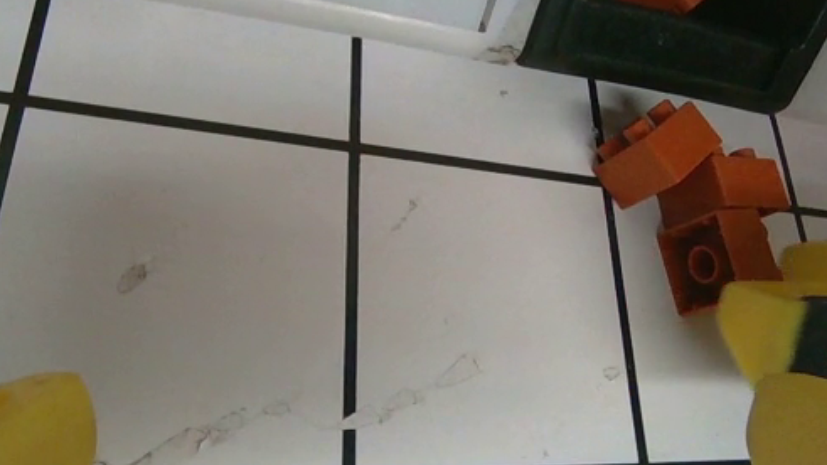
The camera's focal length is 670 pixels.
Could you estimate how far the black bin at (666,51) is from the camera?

23.8 centimeters

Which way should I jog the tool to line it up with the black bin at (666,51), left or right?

right

